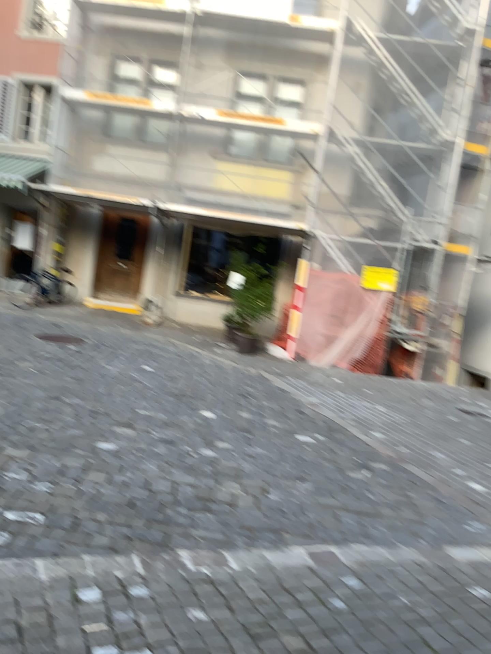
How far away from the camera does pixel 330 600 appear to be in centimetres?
259

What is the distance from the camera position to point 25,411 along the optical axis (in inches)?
179

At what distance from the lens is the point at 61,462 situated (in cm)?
366

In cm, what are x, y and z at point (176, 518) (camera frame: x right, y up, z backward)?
(-40, -116, -316)

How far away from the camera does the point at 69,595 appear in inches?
89.6

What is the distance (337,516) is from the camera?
3.62 meters

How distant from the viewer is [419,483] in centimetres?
455

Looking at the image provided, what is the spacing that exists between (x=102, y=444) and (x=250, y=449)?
4.17 feet

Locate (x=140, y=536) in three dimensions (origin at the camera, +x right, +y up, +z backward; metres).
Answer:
(-0.55, -1.15, -2.88)

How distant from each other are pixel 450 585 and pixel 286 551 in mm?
889

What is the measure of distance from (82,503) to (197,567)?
86 cm

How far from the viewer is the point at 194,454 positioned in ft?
14.1

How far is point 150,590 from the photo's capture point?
2.41 m

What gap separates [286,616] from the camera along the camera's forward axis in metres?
2.41

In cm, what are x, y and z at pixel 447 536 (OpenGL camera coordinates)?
(133, -142, -356)
